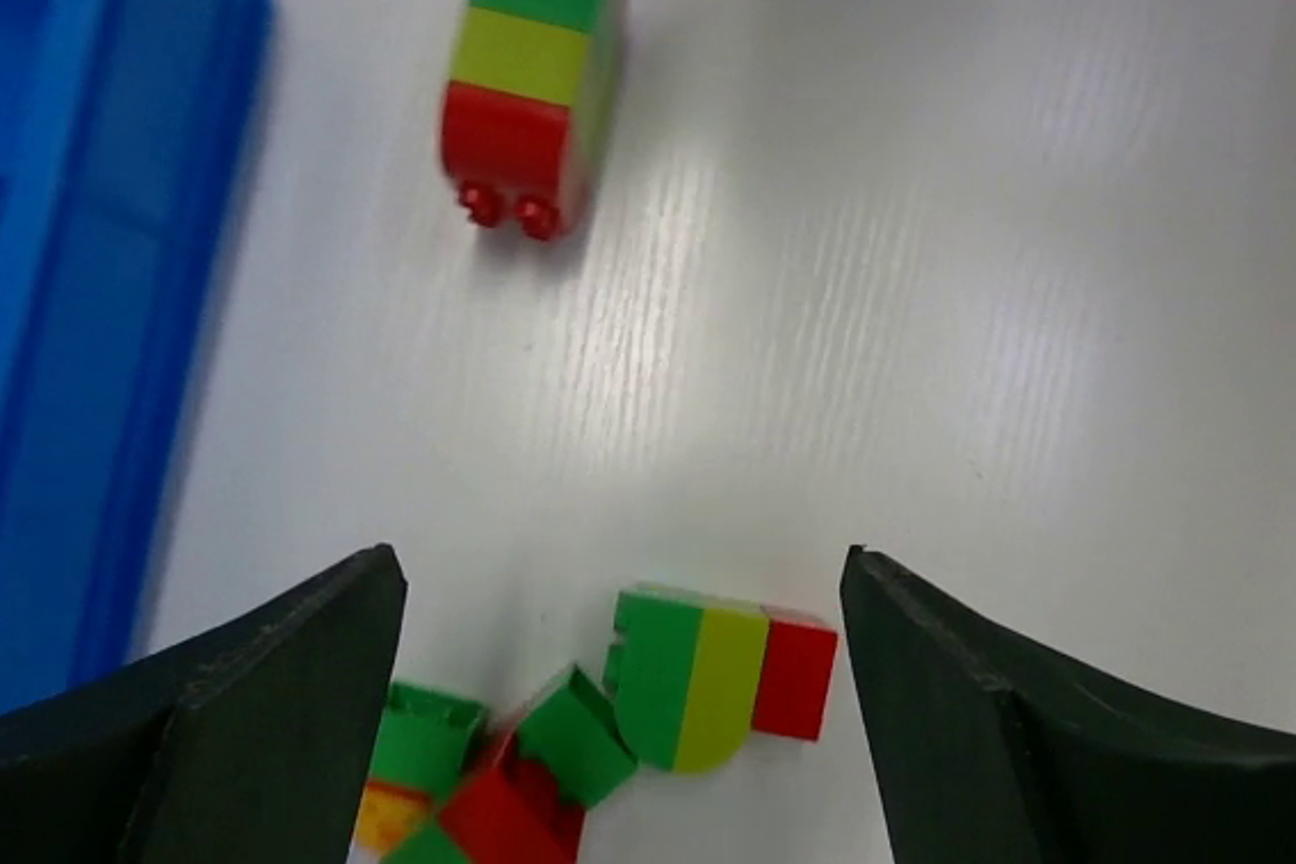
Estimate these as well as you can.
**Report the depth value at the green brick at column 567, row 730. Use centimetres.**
24.7 centimetres

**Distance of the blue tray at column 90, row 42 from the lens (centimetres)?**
19.5 centimetres

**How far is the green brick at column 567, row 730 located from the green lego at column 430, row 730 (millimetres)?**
38 millimetres

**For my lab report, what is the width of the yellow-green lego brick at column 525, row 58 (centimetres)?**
1.8 centimetres

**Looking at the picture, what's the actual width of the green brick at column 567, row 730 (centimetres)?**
3.2 centimetres

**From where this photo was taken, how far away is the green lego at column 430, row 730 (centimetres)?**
24.6 centimetres

